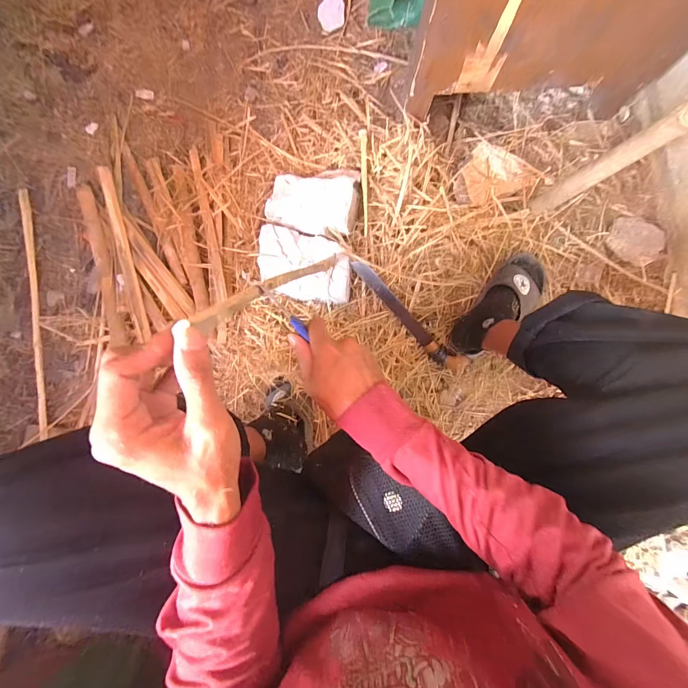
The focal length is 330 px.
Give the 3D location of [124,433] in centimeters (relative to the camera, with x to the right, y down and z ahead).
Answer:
(-12.3, 5.0, 18.7)

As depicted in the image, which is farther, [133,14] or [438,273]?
[133,14]

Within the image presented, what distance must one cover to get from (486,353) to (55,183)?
1127 millimetres

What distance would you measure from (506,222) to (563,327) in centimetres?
36.5

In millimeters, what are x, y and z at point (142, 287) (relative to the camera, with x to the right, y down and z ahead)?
(-468, -132, 777)

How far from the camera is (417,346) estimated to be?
74.6 cm

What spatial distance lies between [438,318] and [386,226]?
22.8 centimetres

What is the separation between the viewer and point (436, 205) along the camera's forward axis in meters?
0.706

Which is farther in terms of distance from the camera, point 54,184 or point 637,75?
point 54,184

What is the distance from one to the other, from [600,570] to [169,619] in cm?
34.1

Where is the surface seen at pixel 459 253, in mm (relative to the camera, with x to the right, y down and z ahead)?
(251, -198, 728)

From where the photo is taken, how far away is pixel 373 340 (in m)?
0.742

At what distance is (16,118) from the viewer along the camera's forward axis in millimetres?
828

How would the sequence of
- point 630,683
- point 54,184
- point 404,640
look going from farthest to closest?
1. point 54,184
2. point 404,640
3. point 630,683

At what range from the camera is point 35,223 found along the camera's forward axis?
807mm

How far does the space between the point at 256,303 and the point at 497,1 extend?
25.41 inches

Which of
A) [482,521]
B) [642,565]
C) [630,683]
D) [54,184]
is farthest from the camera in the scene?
[54,184]

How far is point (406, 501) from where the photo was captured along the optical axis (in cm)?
35.3

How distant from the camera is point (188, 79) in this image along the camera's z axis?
2.827ft

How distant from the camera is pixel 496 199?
71.0cm

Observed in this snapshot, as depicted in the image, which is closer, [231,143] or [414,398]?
[414,398]

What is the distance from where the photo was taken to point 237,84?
0.848m

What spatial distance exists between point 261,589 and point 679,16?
3.499 feet
